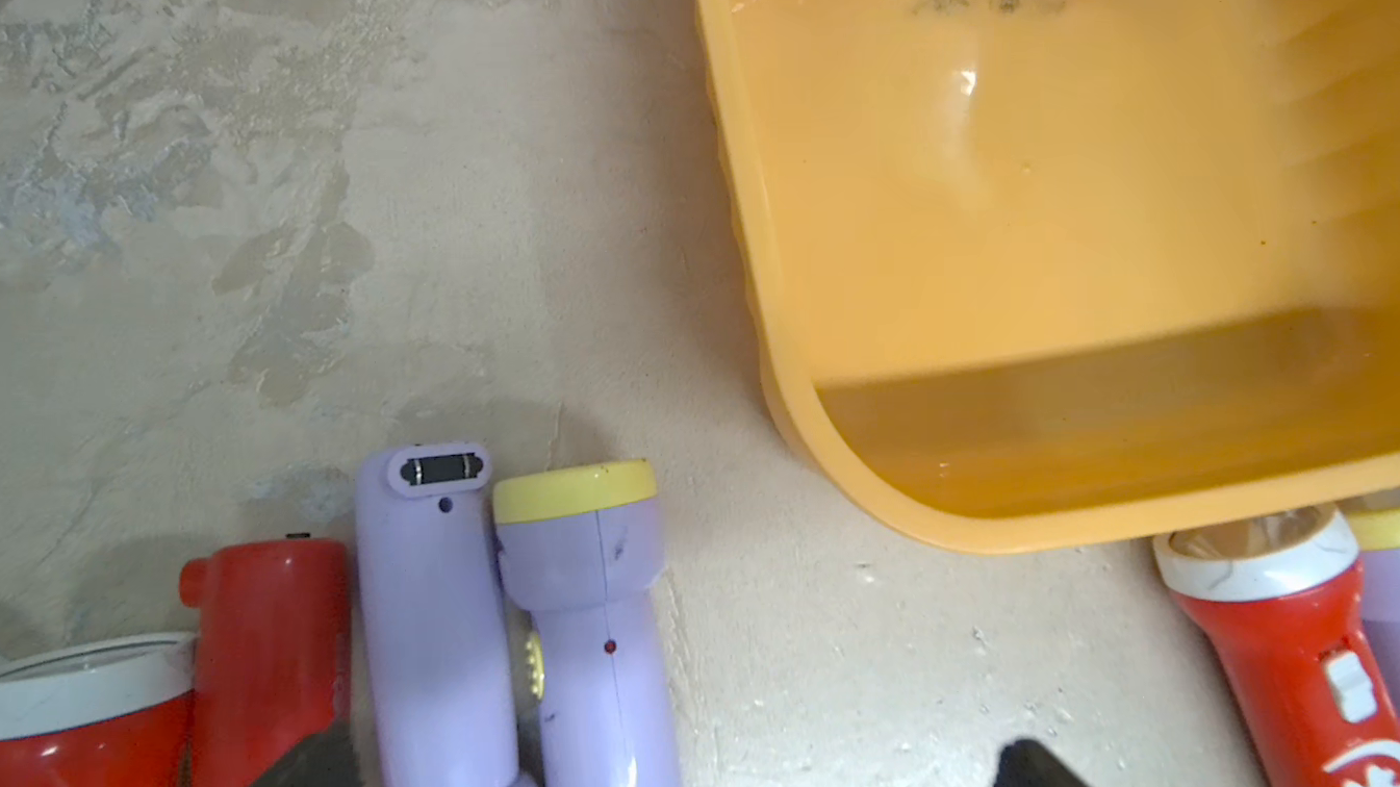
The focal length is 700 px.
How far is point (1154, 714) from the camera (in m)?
0.225
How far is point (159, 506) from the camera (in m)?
0.207
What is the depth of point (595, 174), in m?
0.236
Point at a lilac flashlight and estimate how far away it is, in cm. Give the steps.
Pixel: (576, 519)
Endpoints: (541, 732), (672, 714)
Apparent size = √((672 - 541)² + (732 - 714)²) = 132 px
True size ≈ 3.4 cm
Depth = focal length · true size / apparent size = 700 · 3.4 / 132 = 18.0 cm
